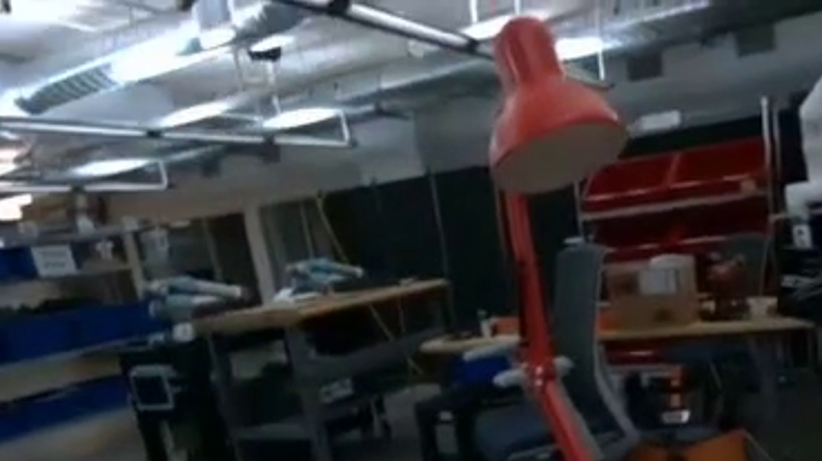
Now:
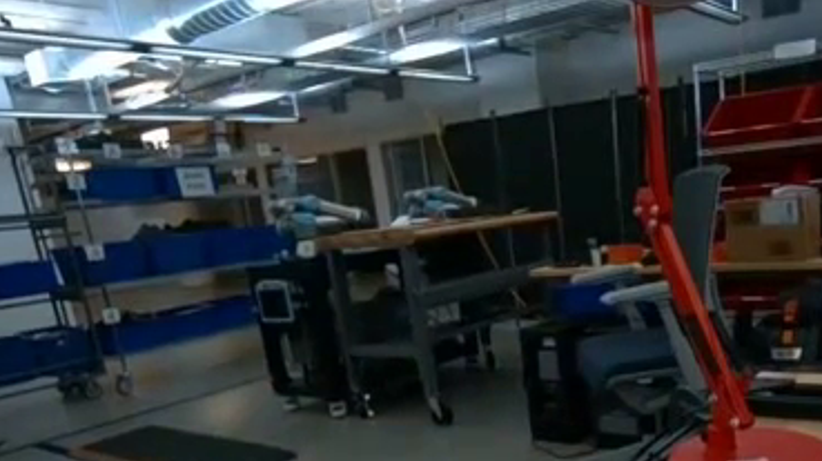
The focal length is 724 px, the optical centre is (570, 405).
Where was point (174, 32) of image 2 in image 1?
[23, 103]
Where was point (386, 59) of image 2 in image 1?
[260, 125]
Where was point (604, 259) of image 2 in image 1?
[494, 331]
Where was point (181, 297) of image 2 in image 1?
[42, 381]
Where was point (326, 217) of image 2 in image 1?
[204, 297]
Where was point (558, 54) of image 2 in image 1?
[436, 118]
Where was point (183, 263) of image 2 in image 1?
[43, 347]
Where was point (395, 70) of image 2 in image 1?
[270, 137]
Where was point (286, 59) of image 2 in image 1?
[151, 130]
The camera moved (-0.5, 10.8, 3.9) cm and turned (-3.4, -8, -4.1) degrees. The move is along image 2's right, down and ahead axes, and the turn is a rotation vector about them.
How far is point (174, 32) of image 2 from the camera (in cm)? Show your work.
Match in image 1: (23, 103)
Lens distortion: too large to triangulate
Depth by eye ≈ 528.0 cm
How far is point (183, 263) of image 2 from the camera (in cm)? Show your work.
Match in image 1: (43, 347)
Lens distortion: small
With the camera's turn undone = (43, 347) rotated by (3.4, 8, 4.1) degrees = (187, 279)
Shift in y = 279 − 263 = 16 px
Pixels from centre = 279 − 405 = -126 px
Depth = (focal length × move down − pixels from centre × move ahead) / shift = (724 × 10.8 − (-126) × 3.9) / 16 = (7819.2 − (-491.4)) / 16 = 8310.6 / 16 = 519.4 cm
